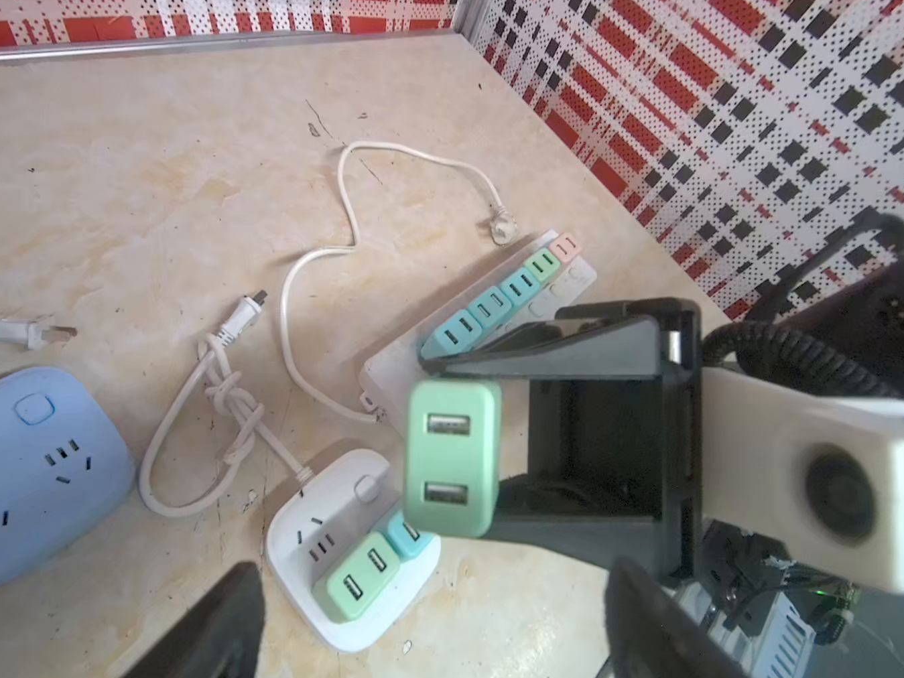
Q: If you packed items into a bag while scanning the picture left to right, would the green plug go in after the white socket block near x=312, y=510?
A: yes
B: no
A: A
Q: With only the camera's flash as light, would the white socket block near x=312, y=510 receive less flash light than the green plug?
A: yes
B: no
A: A
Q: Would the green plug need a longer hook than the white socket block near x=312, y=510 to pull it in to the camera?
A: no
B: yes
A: A
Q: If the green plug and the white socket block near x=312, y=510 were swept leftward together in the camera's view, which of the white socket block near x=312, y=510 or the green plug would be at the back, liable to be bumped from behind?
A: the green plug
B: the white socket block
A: A
